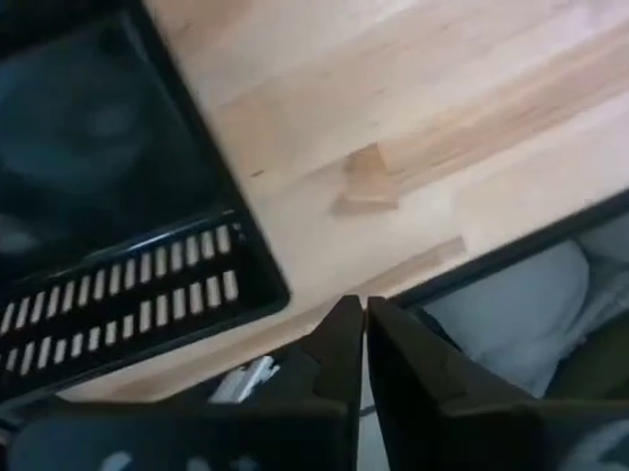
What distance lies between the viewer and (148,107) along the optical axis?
157 millimetres

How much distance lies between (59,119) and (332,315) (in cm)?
12.8

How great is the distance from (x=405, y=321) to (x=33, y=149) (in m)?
0.150

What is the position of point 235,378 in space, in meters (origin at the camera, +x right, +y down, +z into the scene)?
(-0.046, 0.084, 0.248)

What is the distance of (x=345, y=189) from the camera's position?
7.71 inches

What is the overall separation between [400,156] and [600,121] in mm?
103

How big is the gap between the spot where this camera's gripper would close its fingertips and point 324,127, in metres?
0.092

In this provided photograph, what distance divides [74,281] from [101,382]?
3.32 inches

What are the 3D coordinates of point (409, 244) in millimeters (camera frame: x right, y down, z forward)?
(51, 5, 227)

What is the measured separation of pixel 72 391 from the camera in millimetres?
247

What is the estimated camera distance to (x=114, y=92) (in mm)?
151

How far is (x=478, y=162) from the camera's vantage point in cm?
20.2

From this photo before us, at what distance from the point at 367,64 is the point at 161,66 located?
0.243ft

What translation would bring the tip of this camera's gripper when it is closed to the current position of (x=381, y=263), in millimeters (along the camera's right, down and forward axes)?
(24, -5, 124)

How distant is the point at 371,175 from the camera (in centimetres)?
19.5

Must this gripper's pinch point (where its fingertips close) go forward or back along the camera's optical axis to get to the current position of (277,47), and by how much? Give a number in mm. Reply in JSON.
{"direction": "forward", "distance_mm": 42}

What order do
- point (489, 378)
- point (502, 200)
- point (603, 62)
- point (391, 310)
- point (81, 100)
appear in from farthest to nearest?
point (502, 200) → point (603, 62) → point (81, 100) → point (391, 310) → point (489, 378)

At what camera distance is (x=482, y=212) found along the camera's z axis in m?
0.224

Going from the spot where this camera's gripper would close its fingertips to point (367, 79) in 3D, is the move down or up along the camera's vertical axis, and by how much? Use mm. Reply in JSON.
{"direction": "up", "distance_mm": 81}

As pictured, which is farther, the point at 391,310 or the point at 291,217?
the point at 291,217

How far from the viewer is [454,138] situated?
19.1 cm

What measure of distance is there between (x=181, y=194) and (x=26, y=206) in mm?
60

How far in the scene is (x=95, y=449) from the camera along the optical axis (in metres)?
0.036

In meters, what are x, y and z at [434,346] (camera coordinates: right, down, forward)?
(0.021, 0.020, 0.075)

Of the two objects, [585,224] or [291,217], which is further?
[585,224]

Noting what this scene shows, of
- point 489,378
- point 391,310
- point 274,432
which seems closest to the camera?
point 274,432

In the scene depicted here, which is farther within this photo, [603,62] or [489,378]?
[603,62]
